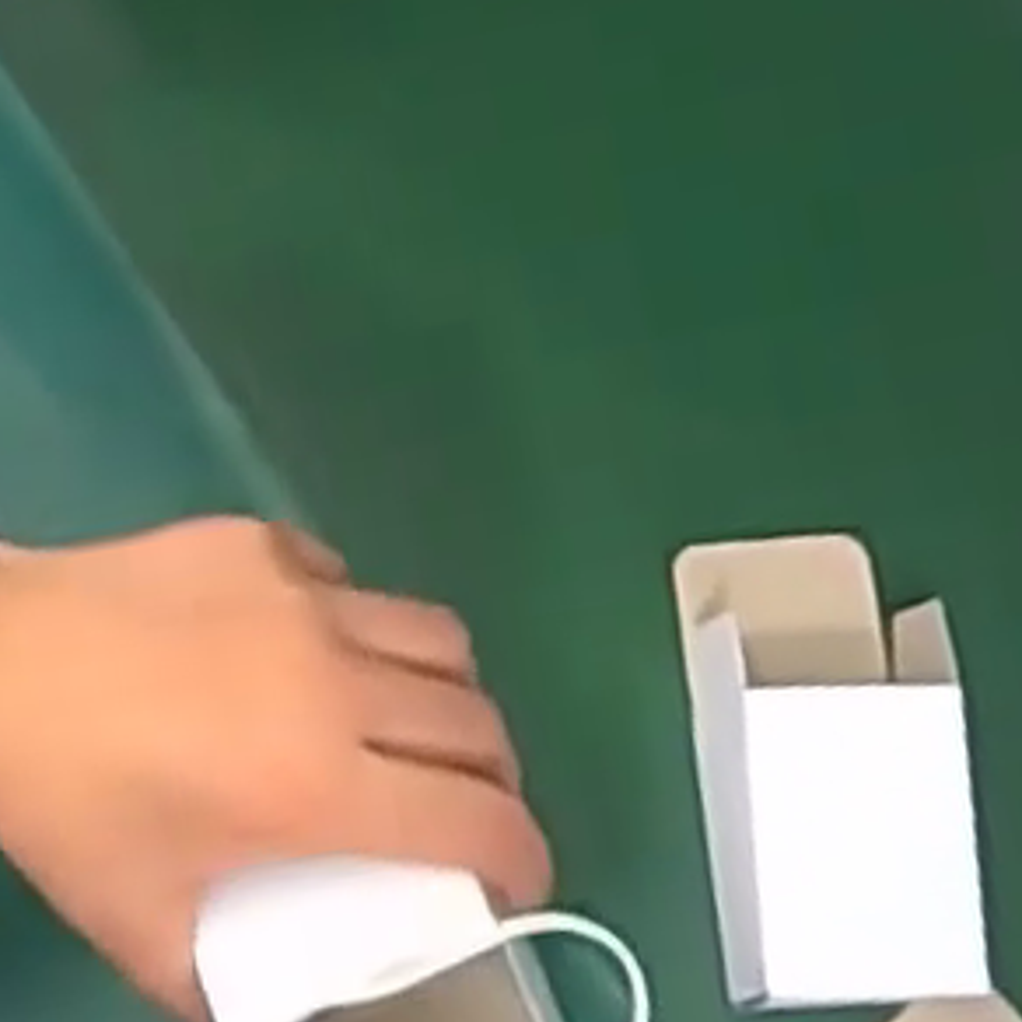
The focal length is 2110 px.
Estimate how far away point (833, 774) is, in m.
0.622
